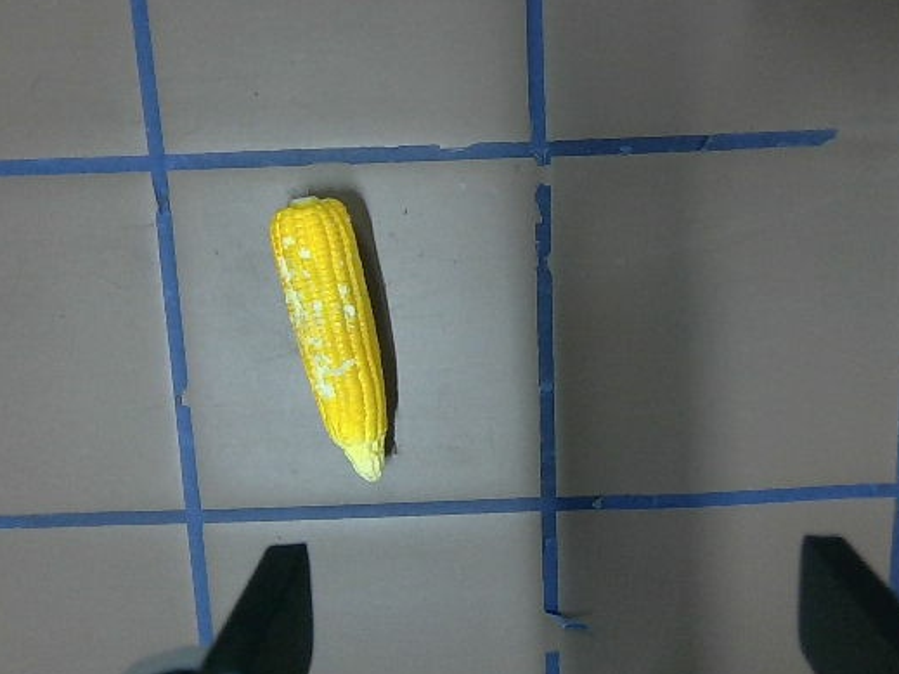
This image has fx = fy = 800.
What size is the corn along its longest edge?
a: 0.110m
b: 0.297m
c: 0.181m

c: 0.181m

need width of the corn
a: 0.025m
b: 0.046m

b: 0.046m

depth from camera for the corn
a: 0.918m
b: 0.464m

b: 0.464m

